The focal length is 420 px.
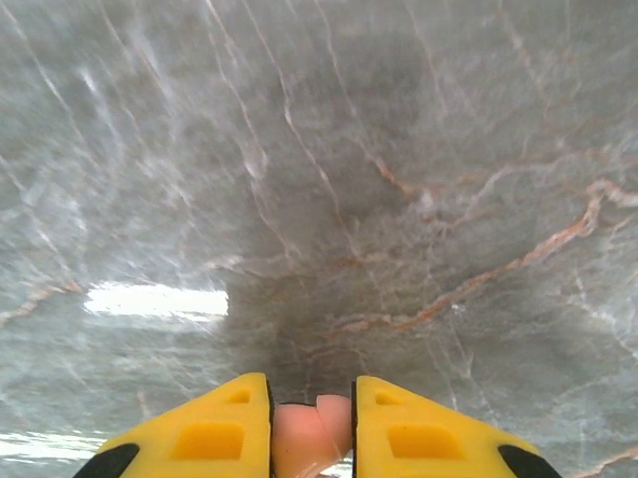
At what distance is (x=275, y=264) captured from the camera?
0.09 metres

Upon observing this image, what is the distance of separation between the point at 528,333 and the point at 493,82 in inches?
2.12

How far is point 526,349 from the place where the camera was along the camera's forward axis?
0.308 ft

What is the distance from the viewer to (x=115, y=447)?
6.2 centimetres

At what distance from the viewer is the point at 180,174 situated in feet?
0.28

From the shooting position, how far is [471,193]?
0.08 metres

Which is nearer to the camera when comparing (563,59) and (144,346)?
(563,59)

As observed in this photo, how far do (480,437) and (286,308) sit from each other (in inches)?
1.81

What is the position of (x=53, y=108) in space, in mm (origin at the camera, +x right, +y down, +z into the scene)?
(-53, -26, 83)

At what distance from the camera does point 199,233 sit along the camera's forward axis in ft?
0.29

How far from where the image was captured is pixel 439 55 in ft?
0.25

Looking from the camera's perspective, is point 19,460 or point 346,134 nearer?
point 346,134

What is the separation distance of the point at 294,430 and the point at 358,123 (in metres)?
0.06

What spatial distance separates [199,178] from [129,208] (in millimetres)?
17

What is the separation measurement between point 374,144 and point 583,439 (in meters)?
0.09

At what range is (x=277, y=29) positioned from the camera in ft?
0.25

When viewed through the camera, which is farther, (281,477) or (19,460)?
(19,460)

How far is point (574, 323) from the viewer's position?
92 mm

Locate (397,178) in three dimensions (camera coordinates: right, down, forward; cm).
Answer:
(1.6, -1.2, 8.4)

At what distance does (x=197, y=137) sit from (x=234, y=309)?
38 millimetres

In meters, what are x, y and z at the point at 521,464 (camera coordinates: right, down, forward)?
(0.028, 0.031, 0.058)
